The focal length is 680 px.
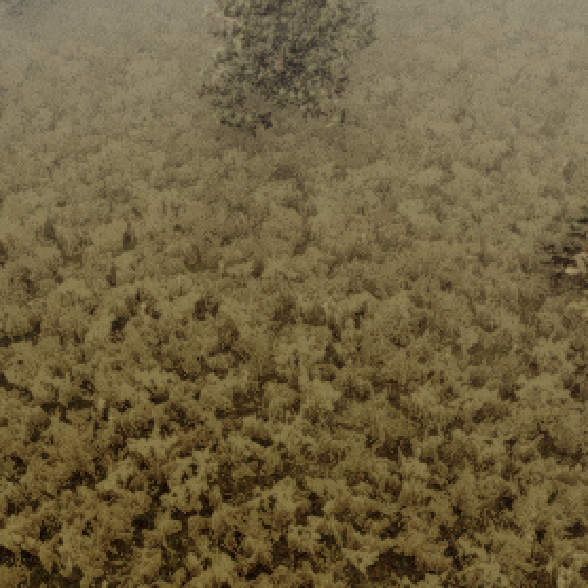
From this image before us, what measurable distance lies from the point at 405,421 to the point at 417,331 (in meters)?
1.80

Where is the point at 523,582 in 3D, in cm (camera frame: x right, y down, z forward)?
(222, 290, 750)

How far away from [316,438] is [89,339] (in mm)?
3613

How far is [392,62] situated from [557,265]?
28.7ft

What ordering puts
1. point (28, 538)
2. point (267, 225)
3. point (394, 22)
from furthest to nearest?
point (394, 22) → point (267, 225) → point (28, 538)

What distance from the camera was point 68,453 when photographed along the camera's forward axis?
8341mm

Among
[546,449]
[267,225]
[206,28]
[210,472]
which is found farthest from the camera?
[206,28]

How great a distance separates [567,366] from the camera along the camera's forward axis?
381 inches

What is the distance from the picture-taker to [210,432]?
30.2 ft

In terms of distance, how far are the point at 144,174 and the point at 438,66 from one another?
7316 millimetres

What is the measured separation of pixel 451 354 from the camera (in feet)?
34.0

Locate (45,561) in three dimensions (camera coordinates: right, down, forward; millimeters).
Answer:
(-2916, 3131, 7578)

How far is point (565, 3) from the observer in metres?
19.0

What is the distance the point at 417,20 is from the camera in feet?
62.2

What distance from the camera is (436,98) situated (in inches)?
582

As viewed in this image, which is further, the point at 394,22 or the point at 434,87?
the point at 394,22

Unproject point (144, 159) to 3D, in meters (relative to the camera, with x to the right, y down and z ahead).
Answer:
(-3.16, -2.82, 13.78)

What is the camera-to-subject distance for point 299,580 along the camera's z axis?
7.79 metres

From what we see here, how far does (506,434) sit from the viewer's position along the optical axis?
9.38 meters

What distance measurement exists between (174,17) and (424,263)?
41.8 feet

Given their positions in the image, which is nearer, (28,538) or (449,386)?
(28,538)

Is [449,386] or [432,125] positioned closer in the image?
[449,386]

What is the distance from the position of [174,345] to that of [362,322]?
110 inches
